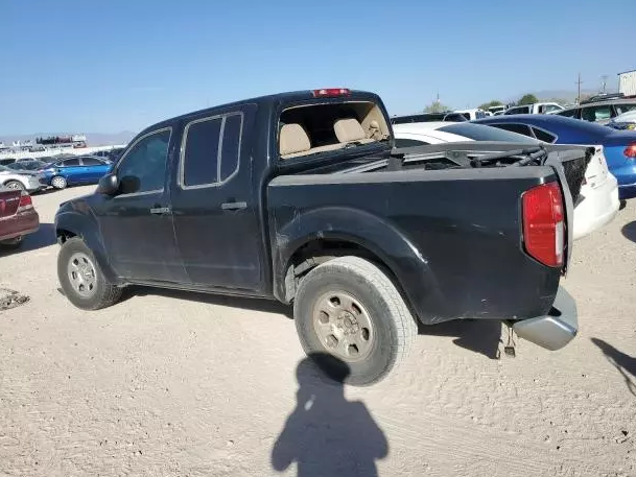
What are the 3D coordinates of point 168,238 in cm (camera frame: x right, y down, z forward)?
(-132, 0, 411)

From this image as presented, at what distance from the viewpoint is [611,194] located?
4072mm

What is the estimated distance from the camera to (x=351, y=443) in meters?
2.67

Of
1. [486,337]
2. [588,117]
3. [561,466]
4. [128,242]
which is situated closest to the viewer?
[561,466]

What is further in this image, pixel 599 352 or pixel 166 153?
pixel 166 153

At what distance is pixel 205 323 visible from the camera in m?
4.53

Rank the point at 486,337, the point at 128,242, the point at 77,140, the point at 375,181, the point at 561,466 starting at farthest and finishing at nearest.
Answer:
the point at 77,140
the point at 128,242
the point at 486,337
the point at 375,181
the point at 561,466

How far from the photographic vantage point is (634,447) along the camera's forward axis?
8.05ft

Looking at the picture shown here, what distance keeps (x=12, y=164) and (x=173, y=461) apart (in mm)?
27412

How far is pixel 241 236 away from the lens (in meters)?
3.57

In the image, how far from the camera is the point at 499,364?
11.0ft

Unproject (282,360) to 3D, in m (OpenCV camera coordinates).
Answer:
(-0.28, 0.96, 3.66)

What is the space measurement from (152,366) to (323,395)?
59.5 inches

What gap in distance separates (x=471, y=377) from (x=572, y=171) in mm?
1659

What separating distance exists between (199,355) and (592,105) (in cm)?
1492

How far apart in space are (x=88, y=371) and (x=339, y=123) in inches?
121

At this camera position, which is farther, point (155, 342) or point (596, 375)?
point (155, 342)

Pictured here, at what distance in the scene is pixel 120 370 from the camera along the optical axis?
3771 millimetres

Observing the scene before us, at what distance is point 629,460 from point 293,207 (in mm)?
2365

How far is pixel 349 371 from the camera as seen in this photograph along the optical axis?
10.4ft

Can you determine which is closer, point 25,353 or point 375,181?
point 375,181

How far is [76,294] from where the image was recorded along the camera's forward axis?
524cm

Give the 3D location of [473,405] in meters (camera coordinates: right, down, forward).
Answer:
(0.97, 1.04, 2.92)
